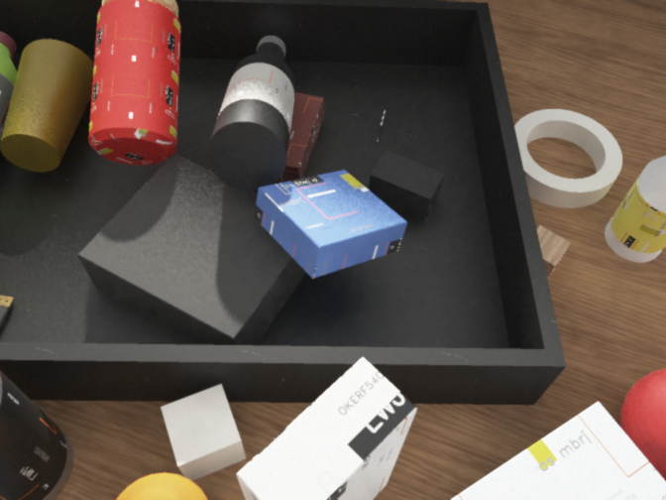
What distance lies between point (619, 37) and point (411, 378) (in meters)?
0.535

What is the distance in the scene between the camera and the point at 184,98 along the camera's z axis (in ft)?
2.161

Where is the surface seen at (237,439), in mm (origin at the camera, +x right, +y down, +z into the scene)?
(-64, 127, 424)

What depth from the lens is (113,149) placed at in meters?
0.523

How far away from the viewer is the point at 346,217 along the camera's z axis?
47.1 centimetres

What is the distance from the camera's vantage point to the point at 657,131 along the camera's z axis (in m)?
0.658

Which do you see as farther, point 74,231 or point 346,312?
point 74,231

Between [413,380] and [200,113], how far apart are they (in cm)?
36.2

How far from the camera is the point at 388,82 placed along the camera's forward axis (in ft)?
2.236

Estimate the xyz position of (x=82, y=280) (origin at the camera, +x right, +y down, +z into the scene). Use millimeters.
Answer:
(-211, 26, 535)

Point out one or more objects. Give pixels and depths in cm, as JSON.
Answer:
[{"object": "cube", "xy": [203, 433], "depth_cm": 42.6}, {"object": "bottle", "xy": [661, 200], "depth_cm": 50.1}]

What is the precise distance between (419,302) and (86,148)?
354mm

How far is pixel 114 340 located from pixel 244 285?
120 millimetres

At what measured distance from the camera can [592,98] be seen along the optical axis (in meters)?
0.682

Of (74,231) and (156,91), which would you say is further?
(74,231)

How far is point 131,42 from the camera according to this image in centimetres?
51.6

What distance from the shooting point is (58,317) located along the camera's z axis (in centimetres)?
51.5
